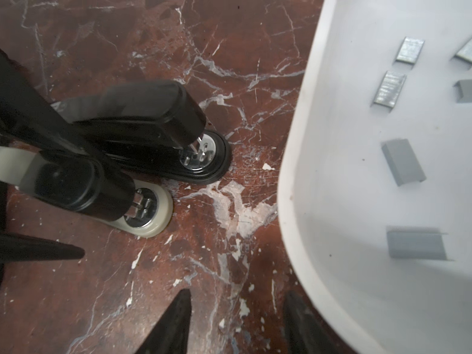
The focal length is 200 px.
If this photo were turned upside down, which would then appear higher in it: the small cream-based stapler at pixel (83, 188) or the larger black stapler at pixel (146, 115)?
the small cream-based stapler
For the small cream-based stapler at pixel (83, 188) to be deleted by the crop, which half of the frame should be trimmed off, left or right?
left
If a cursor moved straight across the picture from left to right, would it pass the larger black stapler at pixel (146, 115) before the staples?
yes
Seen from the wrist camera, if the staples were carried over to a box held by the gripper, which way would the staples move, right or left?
left
